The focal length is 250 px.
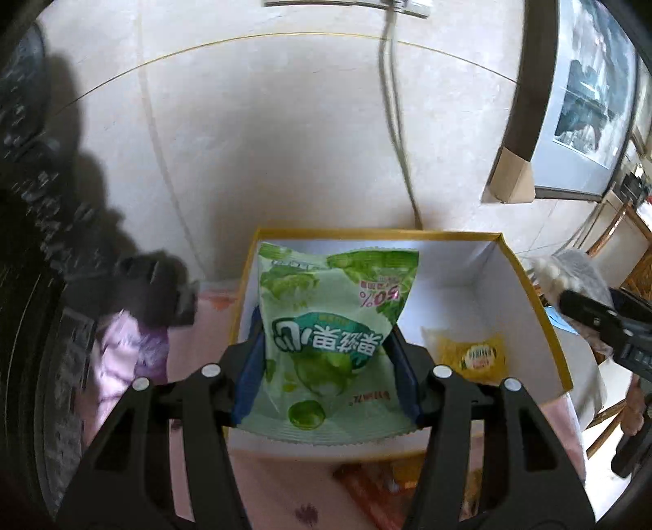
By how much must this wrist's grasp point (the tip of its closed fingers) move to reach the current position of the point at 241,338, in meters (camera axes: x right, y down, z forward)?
(-0.072, 0.033, 0.070)

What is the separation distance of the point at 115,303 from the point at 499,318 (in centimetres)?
51.7

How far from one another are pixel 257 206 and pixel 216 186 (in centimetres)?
5.7

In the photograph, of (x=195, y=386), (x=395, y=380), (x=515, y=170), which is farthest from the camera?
(x=515, y=170)

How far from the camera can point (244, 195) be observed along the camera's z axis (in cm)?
28.2

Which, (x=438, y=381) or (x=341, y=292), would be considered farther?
(x=341, y=292)

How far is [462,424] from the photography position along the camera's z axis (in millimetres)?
50

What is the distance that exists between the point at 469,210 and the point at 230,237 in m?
0.385

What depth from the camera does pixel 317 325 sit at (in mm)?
92

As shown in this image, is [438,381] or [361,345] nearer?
[438,381]

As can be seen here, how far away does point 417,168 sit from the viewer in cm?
30.0

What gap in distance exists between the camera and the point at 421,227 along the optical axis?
381 mm

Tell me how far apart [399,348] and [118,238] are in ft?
1.244

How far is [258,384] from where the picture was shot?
83 mm

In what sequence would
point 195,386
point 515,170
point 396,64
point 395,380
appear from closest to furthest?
point 195,386 < point 395,380 < point 396,64 < point 515,170

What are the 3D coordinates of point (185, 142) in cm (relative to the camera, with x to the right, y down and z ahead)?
(-14.9, -12.5, 21.6)

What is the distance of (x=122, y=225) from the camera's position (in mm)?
259

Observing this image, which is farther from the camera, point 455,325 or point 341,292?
point 455,325

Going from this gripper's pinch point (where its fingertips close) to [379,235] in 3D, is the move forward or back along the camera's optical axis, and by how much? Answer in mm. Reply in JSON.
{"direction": "forward", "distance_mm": 145}

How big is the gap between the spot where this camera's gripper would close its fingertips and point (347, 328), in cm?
4.0

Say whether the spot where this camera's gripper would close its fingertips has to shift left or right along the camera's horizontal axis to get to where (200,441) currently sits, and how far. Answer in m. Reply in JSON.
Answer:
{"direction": "left", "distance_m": 0.031}

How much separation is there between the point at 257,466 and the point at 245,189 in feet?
1.022

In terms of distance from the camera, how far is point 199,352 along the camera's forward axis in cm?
28.0

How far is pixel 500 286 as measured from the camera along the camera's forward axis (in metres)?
0.277

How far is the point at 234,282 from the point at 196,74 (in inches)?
11.50

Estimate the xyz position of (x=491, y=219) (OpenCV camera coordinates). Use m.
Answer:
(0.322, -0.079, 0.405)

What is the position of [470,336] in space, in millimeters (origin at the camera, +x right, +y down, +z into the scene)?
(195, 102, 284)
